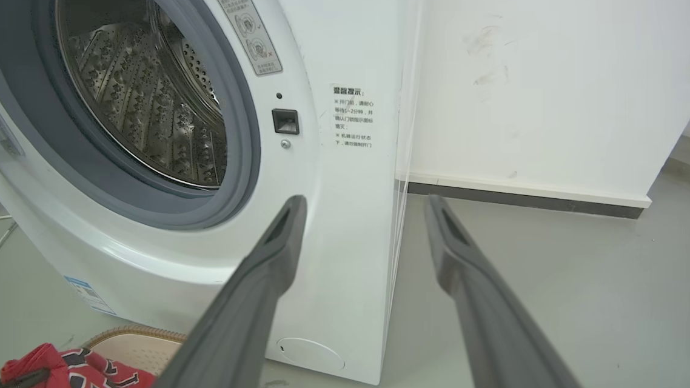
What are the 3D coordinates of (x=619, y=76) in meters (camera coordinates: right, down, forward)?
(0.624, -0.268, 0.622)

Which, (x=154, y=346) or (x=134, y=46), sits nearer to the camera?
(x=154, y=346)

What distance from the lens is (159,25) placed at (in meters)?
0.639

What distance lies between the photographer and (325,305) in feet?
1.274

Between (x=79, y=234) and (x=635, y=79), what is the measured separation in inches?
43.81

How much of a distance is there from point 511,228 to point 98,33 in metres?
1.015

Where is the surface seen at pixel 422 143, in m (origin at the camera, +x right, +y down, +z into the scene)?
(0.229, -0.151, 0.870)

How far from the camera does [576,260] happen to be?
72.0 centimetres

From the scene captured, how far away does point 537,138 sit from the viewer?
0.760 m

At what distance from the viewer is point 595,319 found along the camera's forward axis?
59.4cm

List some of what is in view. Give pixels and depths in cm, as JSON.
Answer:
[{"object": "shiny dimpled steel drum", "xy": [143, 111], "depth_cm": 62.3}]

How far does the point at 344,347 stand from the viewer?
44.8 cm

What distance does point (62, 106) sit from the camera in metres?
0.406

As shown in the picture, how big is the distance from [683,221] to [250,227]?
1196 millimetres

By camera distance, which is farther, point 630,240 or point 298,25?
point 630,240

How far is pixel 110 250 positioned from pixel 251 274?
19.92 inches

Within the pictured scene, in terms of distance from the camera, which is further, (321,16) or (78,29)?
(78,29)

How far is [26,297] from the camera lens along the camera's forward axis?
71.0 centimetres
